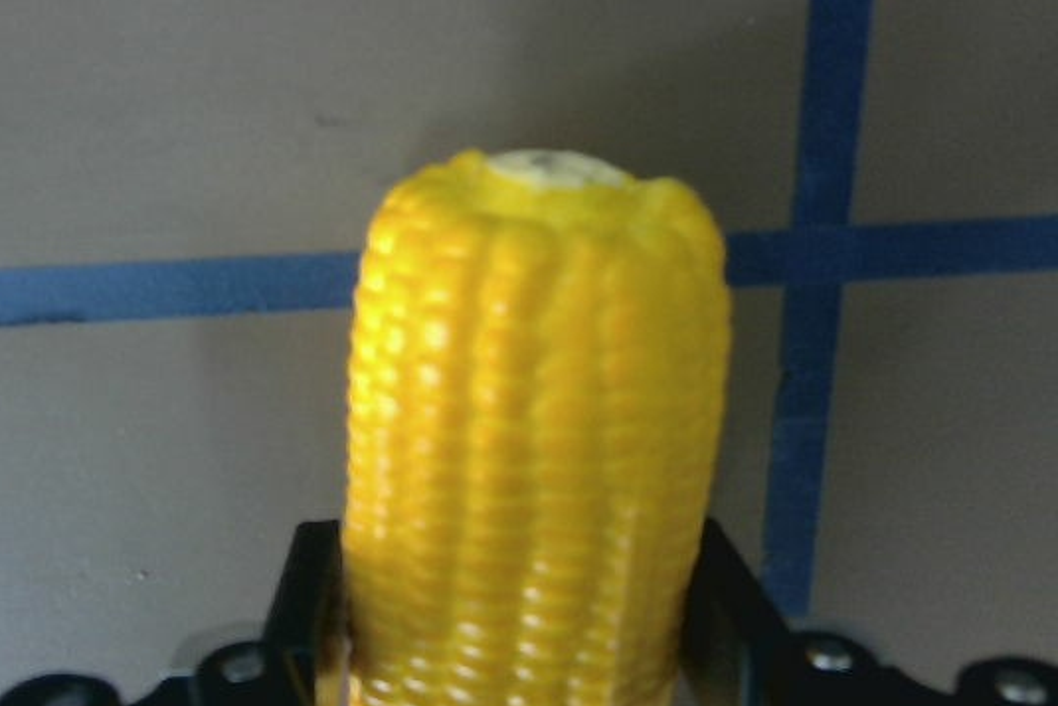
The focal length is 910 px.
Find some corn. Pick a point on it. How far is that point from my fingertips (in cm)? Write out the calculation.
Where the fingertips would meet: pixel (501, 568), depth ≈ 16.0 cm
Corn: pixel (540, 331), depth ≈ 11.0 cm
Forward = object depth − fingertip depth = 11.0 − 16.0 = -5.0 cm
Right of the fingertips ≈ 0.1 cm
Down from the fingertips ≈ -4.7 cm
Distance = √(forward² + right² + down²) = √((-5.0)² + 0.1² + (-4.7)²) = 6.9 cm
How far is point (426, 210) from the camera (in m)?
0.12
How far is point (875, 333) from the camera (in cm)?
15.6
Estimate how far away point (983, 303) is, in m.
0.16
